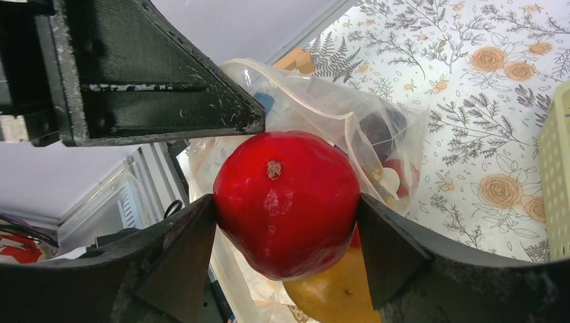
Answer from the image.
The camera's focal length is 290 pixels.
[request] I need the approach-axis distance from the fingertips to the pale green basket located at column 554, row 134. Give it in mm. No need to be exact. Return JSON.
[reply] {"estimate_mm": 111}
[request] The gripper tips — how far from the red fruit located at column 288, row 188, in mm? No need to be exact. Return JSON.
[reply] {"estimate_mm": 35}
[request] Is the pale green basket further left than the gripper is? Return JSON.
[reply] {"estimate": false}
